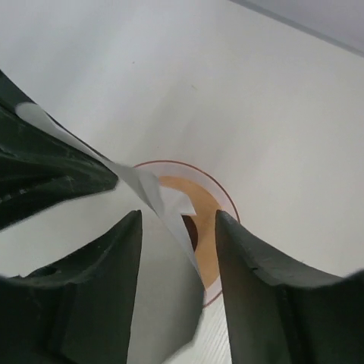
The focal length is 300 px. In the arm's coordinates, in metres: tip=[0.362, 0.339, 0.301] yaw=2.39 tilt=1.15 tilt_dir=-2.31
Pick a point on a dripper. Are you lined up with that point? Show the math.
Dripper: at (199, 193)
Where the gripper would land if lowered vertically: (184, 248)
Offset right in the picture ≈ 0.018 m
Offset up in the picture ≈ 0.044 m
Picture right, in the arm's axes = (cos(yaw), sin(yaw)) = (cos(2.39), sin(2.39)) = (-0.731, 0.683)
Picture up, in the arm's axes = (-sin(yaw), cos(yaw)) = (-0.683, -0.731)
Move = offset right · picture right + offset up · picture up = 0.018 · (-0.731, 0.683) + 0.044 · (-0.683, -0.731) = (-0.043, -0.020) m
Target = tip + move = (0.362, 0.339) + (-0.043, -0.020) = (0.319, 0.319) m
Length of the move = √((-0.043)² + (-0.020)²) = 0.047 m
Lined up (within 0.02 m)? 0.047 ≥ 0.02, so no
